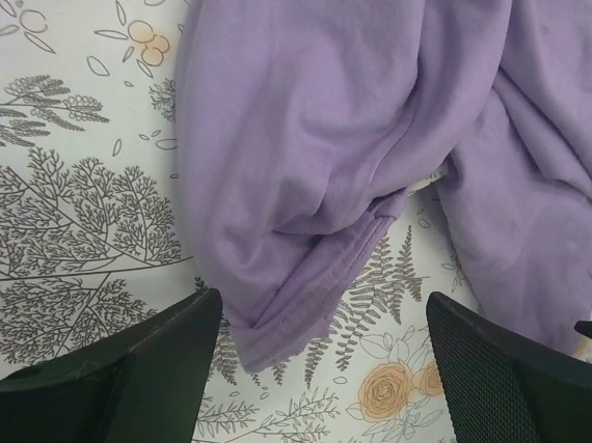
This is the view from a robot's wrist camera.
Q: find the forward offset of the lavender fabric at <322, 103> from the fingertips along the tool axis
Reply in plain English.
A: Ignoring sideways offset, the lavender fabric at <322, 103> is ahead of the fingertips along the approach axis by 65 mm.
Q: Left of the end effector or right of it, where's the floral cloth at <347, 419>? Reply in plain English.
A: In the photo, the floral cloth at <347, 419> is found to the right of the gripper.
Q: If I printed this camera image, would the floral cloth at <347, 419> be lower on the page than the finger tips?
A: Yes.
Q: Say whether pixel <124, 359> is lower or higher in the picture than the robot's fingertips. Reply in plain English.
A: Pixel <124, 359> is lower in the picture.
